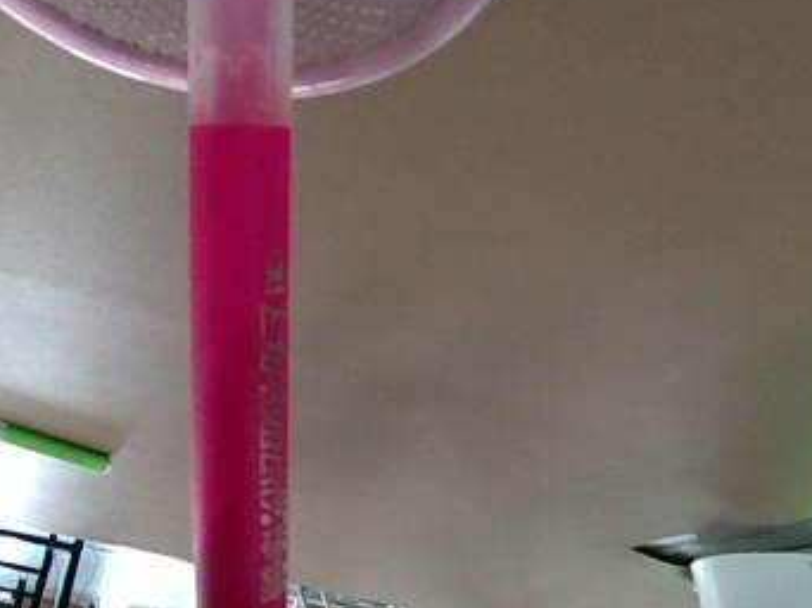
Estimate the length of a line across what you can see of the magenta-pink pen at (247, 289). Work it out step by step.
True span: about 1.3 cm
Edge pixels: (191, 289), (288, 289)
Apparent span = 288 - 191 = 97 px
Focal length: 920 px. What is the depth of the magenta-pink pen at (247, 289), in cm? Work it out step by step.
Distance = focal length * true span / apparent span = 920 * 1.3 / 97 = 12.3 cm
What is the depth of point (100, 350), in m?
0.55
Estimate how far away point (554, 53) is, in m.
0.27
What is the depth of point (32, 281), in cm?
47.6
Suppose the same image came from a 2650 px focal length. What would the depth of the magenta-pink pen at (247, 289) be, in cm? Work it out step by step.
Distance = focal length * true span / apparent span = 2650 * 1.3 / 97 = 35.5 cm
